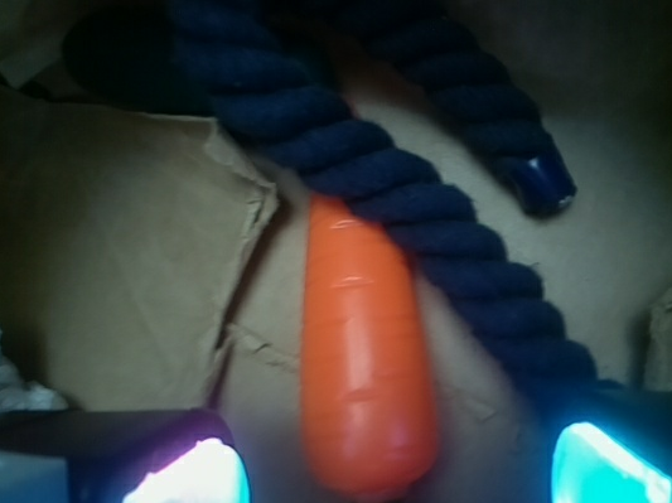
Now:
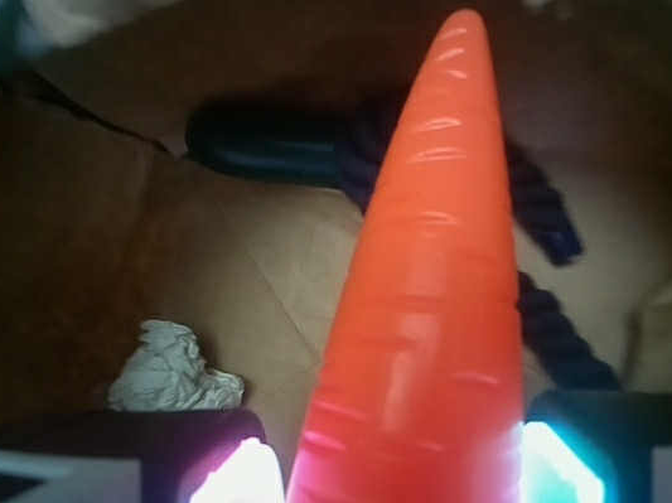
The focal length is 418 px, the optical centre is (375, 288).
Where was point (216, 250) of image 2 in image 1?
[60, 218]
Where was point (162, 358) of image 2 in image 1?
out of view
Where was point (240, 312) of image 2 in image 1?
[79, 303]
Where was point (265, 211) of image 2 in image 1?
[125, 166]
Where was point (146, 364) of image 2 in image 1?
out of view
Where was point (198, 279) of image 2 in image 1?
[35, 256]
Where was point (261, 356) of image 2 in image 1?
[99, 367]
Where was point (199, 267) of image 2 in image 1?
[38, 241]
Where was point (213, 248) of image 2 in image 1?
[57, 216]
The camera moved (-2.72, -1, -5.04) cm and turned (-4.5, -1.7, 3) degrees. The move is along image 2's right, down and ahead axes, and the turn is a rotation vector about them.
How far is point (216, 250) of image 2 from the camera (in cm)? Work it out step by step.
Same point in image 1: (60, 218)
Lens distortion: too large to triangulate
Depth ≈ 17.1 cm
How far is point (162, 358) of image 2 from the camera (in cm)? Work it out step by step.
Same point in image 1: out of view, so can't triangulate
Depth ≈ 14.4 cm
